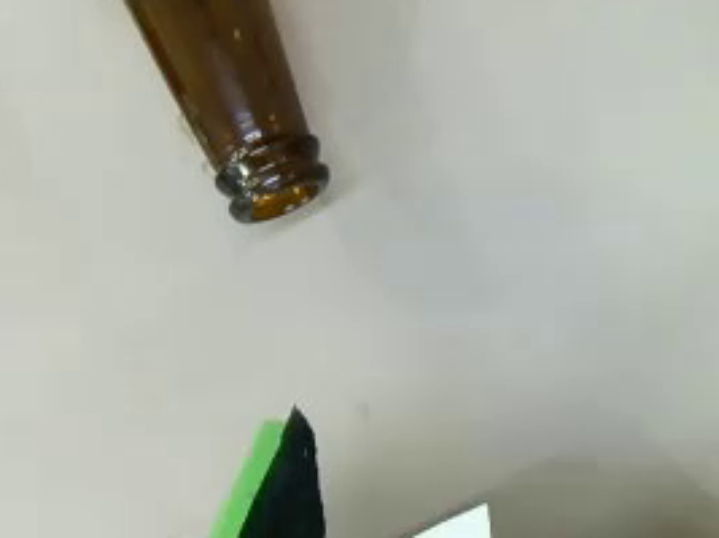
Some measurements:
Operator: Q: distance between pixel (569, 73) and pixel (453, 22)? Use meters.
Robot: Looks like 0.034 m.
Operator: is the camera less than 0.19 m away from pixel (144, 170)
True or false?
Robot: False
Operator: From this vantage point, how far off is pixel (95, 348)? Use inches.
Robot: Close to 11.0 in.
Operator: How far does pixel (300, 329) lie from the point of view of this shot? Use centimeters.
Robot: Maybe 25.9 cm.
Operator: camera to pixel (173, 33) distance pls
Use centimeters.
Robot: It's 23.0 cm away.
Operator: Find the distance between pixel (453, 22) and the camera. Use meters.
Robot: Estimated at 0.249 m.
